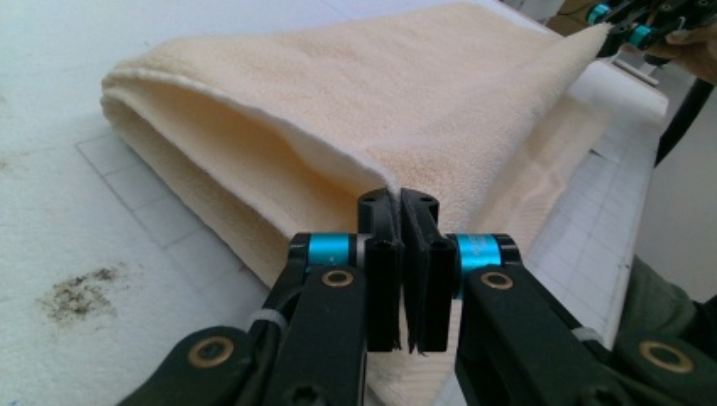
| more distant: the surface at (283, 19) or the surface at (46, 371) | The surface at (283, 19) |
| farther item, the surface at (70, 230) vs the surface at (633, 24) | The surface at (633, 24) |
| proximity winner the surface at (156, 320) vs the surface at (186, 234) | The surface at (156, 320) |
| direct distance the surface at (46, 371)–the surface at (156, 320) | 0.031 meters |
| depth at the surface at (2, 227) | 0.135 meters |
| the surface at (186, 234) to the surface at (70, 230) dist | 0.042 meters |
